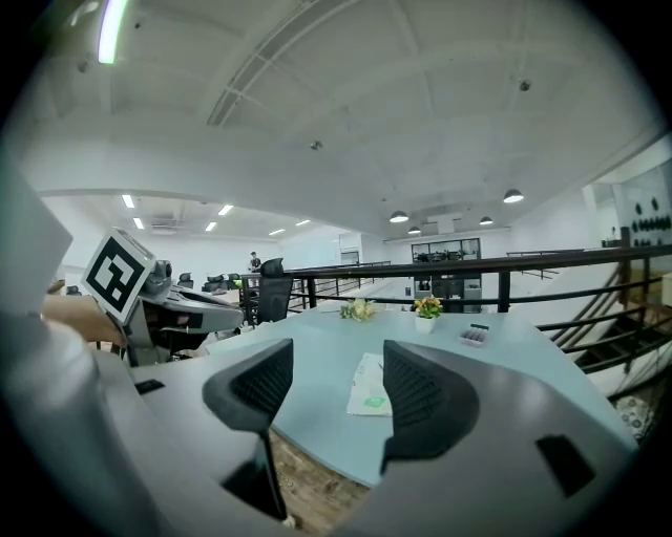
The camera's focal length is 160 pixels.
Prompt: distance camera the green label at 372,399
Response: The green label at 372,399 sits about 0.9 ft away.

Prompt: Out of the surface at 369,154 and the surface at 433,179, which is closer in?
Response: The surface at 369,154, by the look of it.

Prompt: Which has more distance from the camera: the surface at 353,150 or the surface at 324,383?
Response: Looks like the surface at 353,150.

Prompt: So how far away from us is the surface at 275,279 in this picture?
Response: About 4.7 ft from the camera.

